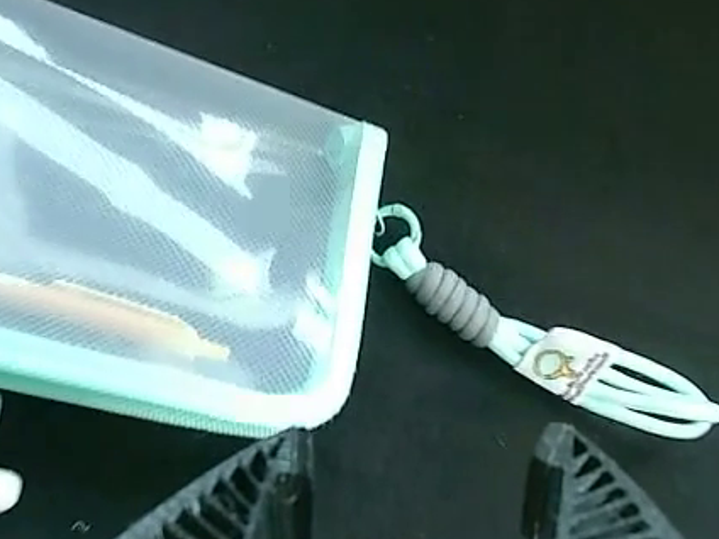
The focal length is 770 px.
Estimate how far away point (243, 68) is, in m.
0.312
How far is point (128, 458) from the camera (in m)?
0.243
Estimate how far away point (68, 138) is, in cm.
26.6
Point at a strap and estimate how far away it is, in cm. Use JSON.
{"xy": [599, 366], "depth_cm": 28.2}
